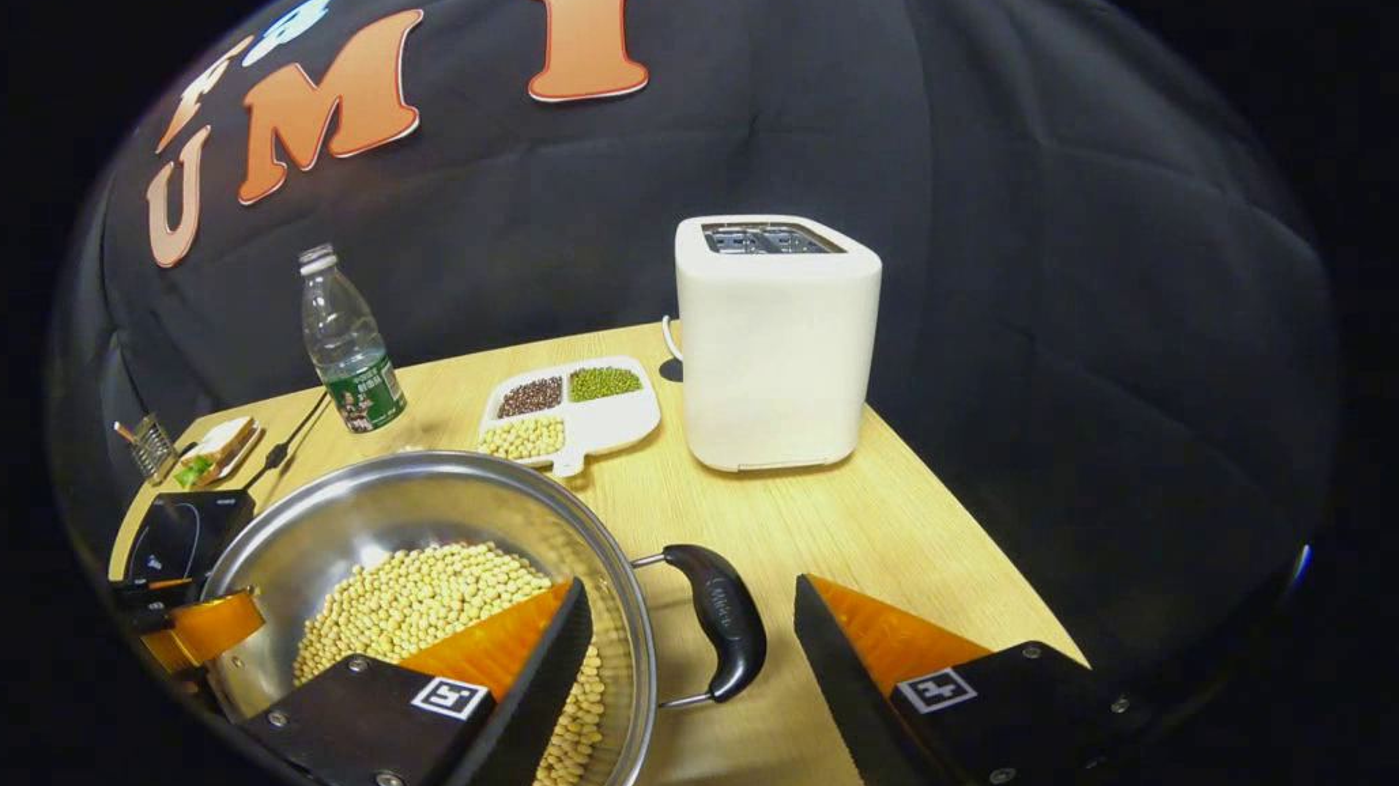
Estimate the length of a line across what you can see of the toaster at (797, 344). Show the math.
Actual size ≈ 11.4 cm
Edge pixels: (681, 344), (874, 344)
Apparent size = 874 − 681 = 193 px
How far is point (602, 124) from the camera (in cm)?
46.6
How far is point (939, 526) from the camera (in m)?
0.227
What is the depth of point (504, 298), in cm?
57.5
